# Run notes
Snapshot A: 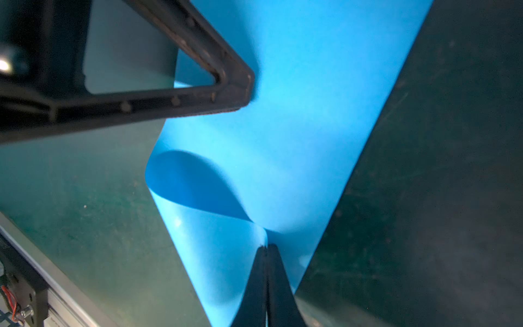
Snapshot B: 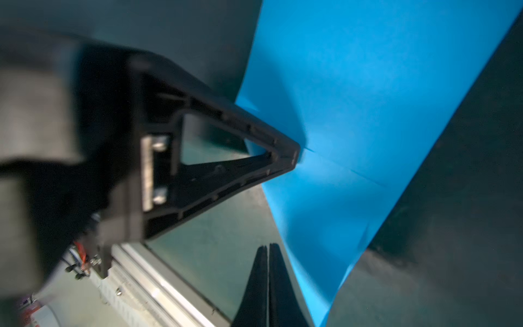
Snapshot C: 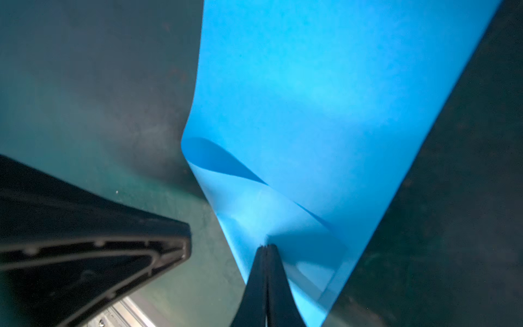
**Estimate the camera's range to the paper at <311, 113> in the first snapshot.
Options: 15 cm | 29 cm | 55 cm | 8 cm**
8 cm

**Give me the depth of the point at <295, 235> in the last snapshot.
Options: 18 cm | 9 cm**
9 cm

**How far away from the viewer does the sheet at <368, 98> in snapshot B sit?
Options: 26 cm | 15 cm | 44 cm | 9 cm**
9 cm

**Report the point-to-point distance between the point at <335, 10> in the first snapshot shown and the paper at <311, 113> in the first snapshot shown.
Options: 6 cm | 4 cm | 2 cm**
4 cm

